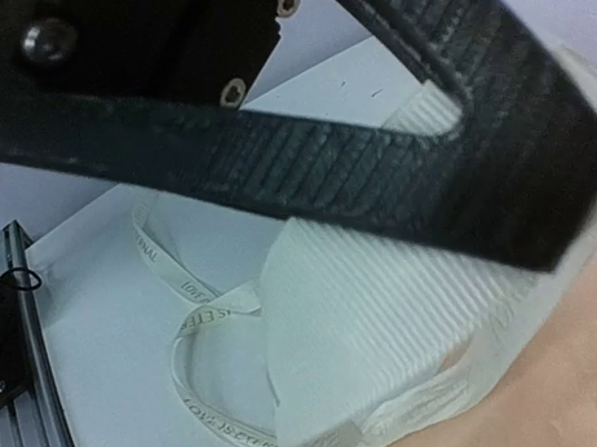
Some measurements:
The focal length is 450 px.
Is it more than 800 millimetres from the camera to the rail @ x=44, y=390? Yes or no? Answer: No
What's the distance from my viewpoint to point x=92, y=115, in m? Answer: Roughly 0.046 metres
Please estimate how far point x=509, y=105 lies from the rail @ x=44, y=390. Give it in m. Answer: Roughly 0.447 metres
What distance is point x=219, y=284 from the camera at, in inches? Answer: Roughly 16.2 inches
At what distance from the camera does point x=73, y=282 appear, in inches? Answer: Roughly 18.5 inches
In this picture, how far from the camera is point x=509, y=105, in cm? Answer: Roughly 3.7 centimetres
